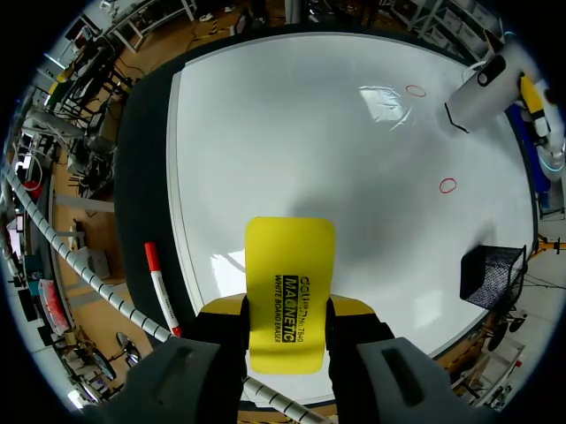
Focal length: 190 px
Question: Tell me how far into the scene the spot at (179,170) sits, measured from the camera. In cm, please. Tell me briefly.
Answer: 19.6 centimetres from the camera.

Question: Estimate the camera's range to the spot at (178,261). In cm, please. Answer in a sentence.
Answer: The depth is 19.3 centimetres.

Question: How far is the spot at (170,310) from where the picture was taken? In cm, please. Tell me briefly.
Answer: 18.5 centimetres.

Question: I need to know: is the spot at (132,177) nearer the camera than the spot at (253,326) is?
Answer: no

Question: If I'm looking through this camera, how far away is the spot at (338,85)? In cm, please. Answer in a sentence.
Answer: It's 19.6 centimetres away.

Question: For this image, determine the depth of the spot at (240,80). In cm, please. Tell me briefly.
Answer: Somewhere near 20.2 centimetres.

